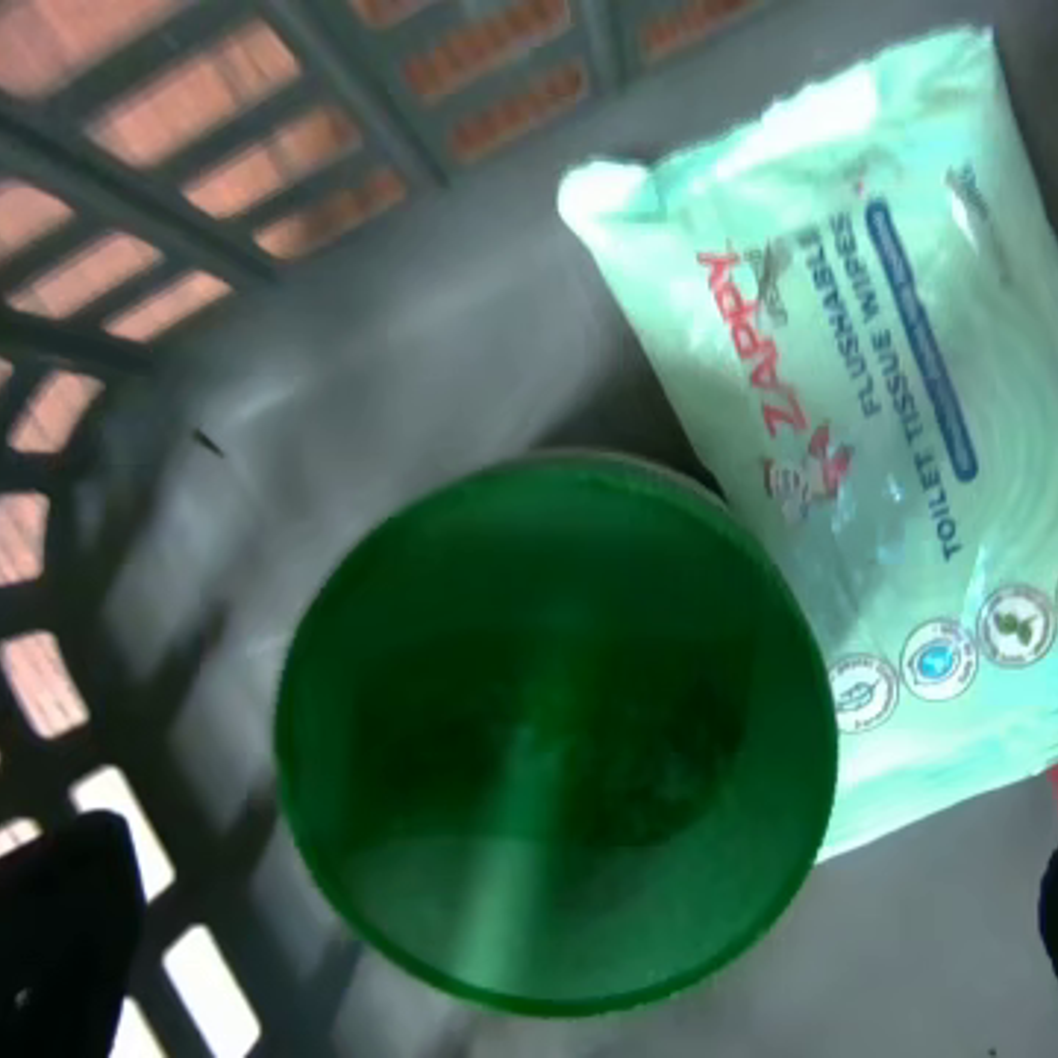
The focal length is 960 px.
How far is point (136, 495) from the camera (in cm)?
19.3
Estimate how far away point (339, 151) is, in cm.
14.6
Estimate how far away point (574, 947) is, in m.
0.112
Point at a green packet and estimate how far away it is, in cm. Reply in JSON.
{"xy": [827, 254], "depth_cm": 16.0}
